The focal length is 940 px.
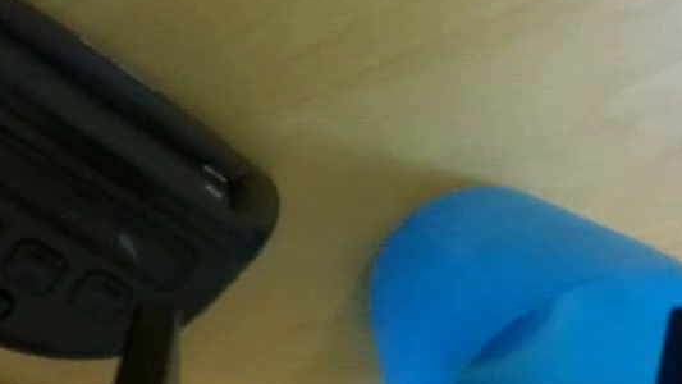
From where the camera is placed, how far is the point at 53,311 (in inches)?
7.73

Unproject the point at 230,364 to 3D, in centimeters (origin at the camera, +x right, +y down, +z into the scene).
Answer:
(-3.0, 4.7, 25.3)

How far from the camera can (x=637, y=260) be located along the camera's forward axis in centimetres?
18.3

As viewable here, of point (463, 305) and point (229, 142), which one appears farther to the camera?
point (229, 142)

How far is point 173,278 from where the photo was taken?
0.656 ft

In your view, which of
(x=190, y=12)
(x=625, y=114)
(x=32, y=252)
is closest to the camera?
(x=32, y=252)

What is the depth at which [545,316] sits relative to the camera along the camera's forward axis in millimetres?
265

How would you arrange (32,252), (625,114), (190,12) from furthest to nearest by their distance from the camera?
(625,114)
(190,12)
(32,252)

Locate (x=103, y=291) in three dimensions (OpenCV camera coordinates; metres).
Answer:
(-0.051, 0.021, 0.196)

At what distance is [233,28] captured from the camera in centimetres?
22.6

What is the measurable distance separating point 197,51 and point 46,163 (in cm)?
5.5

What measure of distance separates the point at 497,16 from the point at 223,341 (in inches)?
4.30

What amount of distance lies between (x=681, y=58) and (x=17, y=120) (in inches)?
6.56

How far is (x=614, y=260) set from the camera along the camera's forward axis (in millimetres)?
183

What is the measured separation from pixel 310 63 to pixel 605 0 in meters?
0.075

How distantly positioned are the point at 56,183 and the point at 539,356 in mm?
143

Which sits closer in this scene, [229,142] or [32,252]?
[32,252]

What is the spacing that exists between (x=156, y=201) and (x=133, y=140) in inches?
0.54

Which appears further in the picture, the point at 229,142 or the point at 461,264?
the point at 229,142

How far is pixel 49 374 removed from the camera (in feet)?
0.794

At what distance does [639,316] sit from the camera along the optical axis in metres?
0.245

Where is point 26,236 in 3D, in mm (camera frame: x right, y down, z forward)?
(-65, 9, 188)

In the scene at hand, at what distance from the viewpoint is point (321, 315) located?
254 millimetres
